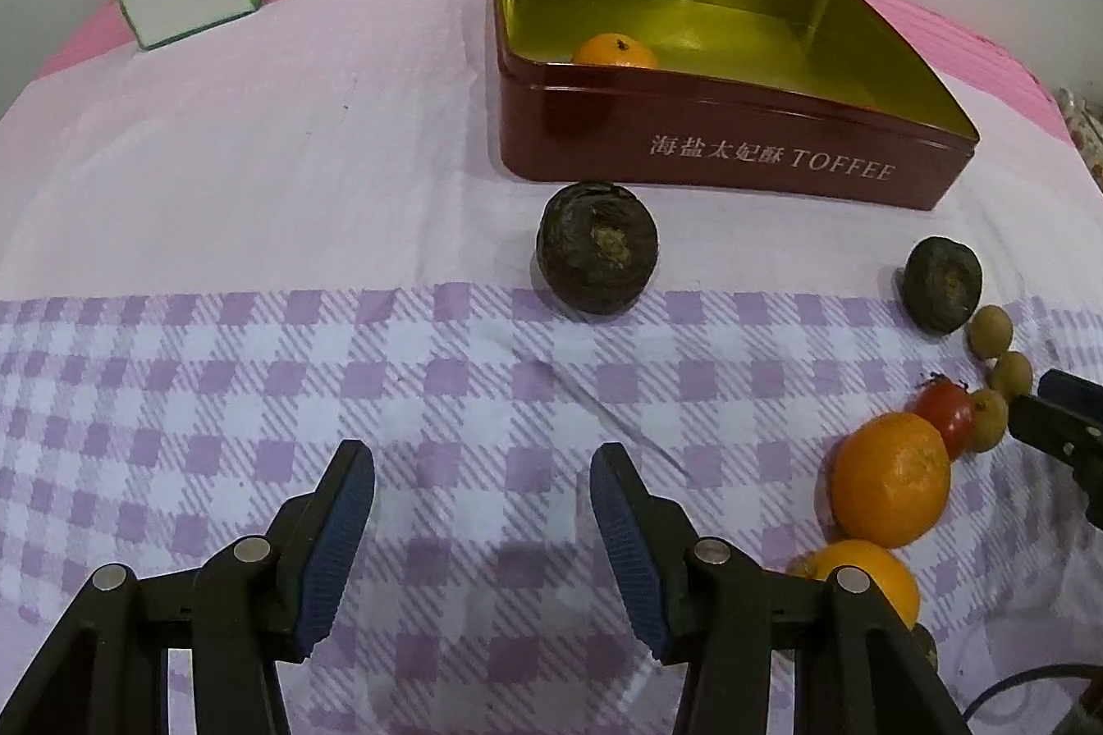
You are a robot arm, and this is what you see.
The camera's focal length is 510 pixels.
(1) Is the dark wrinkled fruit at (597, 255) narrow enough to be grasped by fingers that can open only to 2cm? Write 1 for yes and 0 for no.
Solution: 0
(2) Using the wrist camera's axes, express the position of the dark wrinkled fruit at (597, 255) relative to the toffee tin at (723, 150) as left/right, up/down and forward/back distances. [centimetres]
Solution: Left by 5.8cm, down by 4.5cm, back by 2.5cm.
